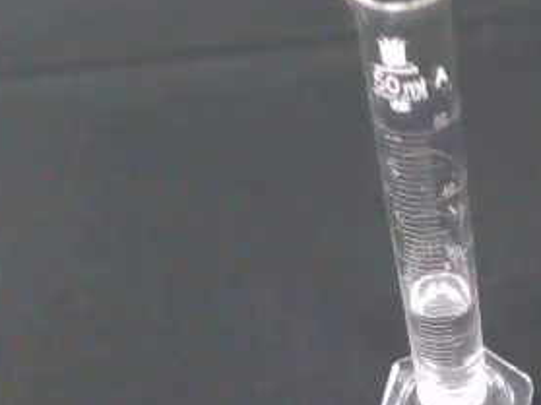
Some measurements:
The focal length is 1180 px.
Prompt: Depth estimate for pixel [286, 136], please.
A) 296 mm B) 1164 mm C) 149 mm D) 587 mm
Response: D) 587 mm

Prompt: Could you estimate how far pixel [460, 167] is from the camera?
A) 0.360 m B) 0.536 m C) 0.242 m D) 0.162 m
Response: A) 0.360 m

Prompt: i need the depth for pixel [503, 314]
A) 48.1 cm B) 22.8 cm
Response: A) 48.1 cm

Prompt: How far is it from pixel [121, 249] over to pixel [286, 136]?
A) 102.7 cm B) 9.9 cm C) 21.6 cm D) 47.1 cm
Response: B) 9.9 cm

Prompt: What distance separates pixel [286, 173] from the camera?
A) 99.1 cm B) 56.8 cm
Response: B) 56.8 cm

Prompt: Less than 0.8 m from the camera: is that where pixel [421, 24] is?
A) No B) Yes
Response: B) Yes

